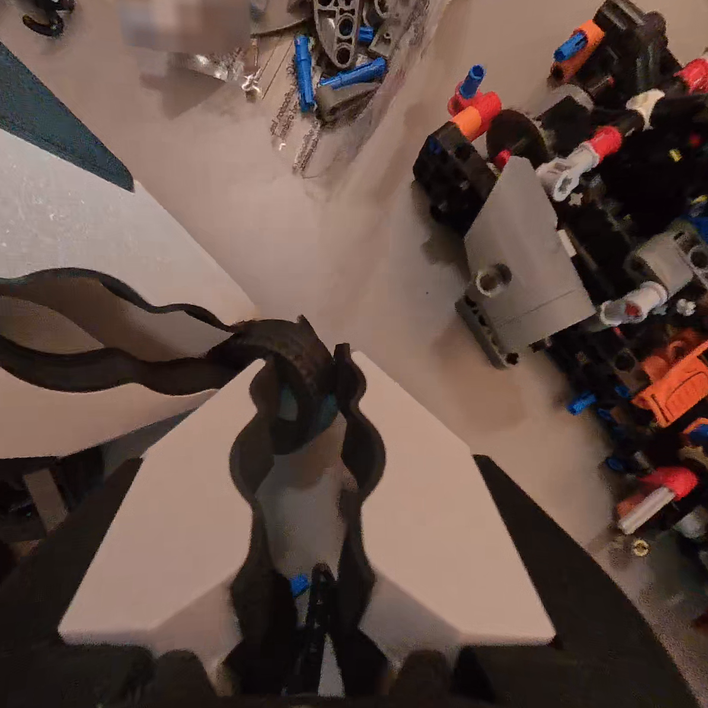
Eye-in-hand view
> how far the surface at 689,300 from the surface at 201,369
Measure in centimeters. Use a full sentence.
In the real scene, the surface at 689,300 and the surface at 201,369 are separated by 13.3 centimeters, point to point.
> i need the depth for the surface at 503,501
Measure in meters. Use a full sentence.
From the lens, the surface at 503,501 is about 0.085 meters away.
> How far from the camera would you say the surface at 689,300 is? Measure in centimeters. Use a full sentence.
Along the camera's viewing axis, the surface at 689,300 is 13.8 centimeters out.
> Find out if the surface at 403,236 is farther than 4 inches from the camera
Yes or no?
Yes
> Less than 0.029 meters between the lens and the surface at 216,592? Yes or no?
No
